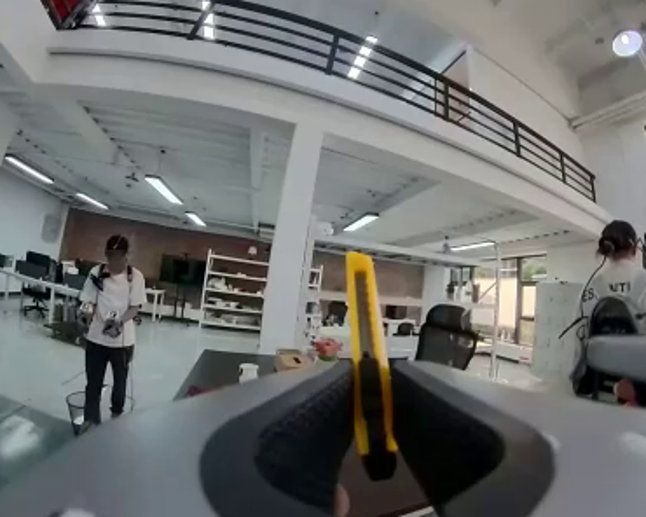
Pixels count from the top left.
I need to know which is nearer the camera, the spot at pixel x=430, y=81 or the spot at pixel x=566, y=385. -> The spot at pixel x=430, y=81, I think.
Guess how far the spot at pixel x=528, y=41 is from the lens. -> The camera is 2.94m from the spot at pixel x=528, y=41.
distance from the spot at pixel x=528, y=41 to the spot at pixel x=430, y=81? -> ~3.07m
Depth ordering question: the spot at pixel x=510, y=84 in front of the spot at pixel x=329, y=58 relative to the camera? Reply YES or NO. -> NO.
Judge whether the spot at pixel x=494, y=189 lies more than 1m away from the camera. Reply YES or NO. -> YES.
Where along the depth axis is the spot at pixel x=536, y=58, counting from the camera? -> I'd say 3.02m.
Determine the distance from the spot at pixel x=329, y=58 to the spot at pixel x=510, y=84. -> Around 3.22m, point to point.
